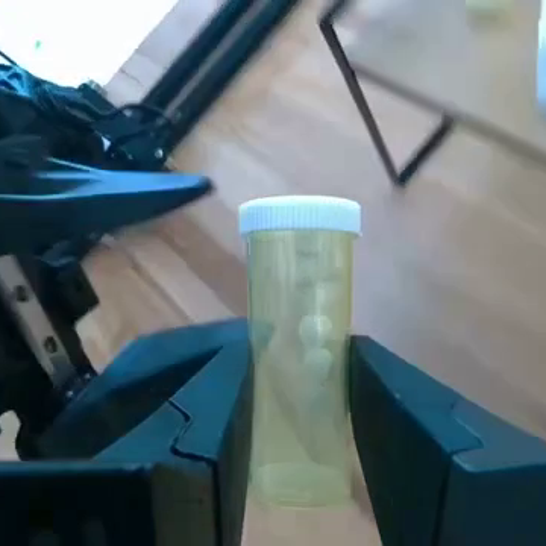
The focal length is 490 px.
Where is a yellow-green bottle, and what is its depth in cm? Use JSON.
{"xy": [301, 364], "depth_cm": 10.2}
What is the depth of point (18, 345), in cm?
15.5
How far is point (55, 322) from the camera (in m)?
0.163
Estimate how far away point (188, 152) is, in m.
0.524
